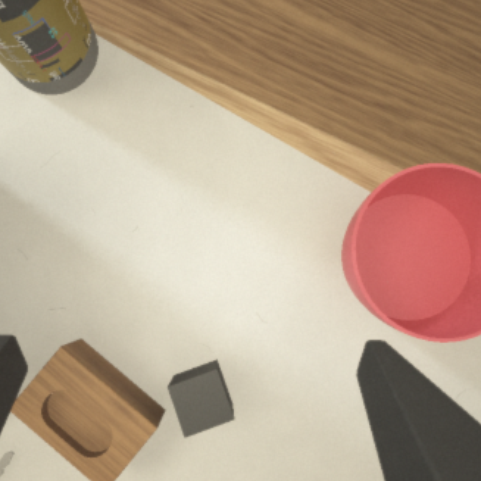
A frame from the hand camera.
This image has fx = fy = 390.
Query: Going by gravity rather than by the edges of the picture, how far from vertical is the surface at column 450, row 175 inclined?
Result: Around 6 deg.
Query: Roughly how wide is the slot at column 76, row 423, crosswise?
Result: Around 2 cm.
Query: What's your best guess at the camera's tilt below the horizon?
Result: Around 83 deg.
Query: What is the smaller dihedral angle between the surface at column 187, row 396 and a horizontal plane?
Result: Around 0 deg.
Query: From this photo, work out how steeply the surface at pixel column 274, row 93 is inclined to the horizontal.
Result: Around 0 deg.
